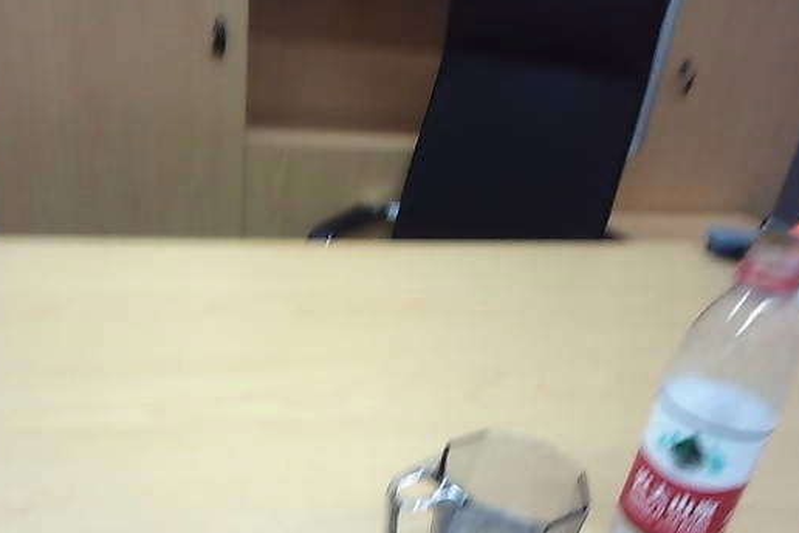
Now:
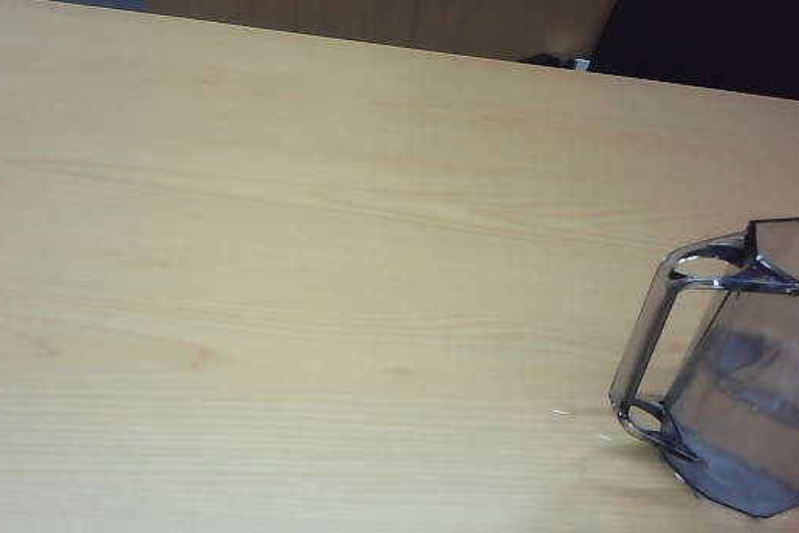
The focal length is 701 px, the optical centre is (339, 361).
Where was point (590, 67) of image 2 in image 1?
[397, 216]
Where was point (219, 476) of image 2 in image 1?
out of view
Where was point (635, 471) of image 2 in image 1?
out of view
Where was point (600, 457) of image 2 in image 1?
out of view
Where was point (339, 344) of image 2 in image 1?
out of view
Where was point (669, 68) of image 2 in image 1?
[461, 213]
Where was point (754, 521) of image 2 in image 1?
out of view
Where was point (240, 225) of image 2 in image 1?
[91, 456]
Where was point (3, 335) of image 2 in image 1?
out of view
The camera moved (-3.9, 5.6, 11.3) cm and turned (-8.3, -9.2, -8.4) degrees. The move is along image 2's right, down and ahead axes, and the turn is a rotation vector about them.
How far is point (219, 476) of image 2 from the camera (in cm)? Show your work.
In image 1: out of view, so can't triangulate
Estimated depth ~ 27.4 cm
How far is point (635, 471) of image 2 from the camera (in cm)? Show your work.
In image 1: out of view, so can't triangulate
Estimated depth ~ 30.7 cm
